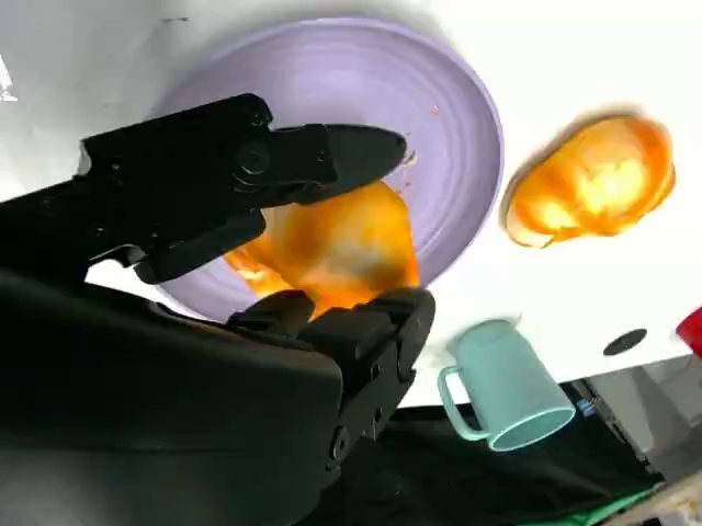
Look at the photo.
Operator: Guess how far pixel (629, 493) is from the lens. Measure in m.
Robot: Close to 0.654 m.
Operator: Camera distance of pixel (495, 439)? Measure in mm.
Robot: Maybe 347 mm.
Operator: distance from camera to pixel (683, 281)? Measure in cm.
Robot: The depth is 42.7 cm.
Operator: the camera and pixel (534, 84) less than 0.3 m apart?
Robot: yes
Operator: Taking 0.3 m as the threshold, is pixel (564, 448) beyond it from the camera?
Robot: yes
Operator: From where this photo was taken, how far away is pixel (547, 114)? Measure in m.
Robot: Somewhere near 0.249 m.
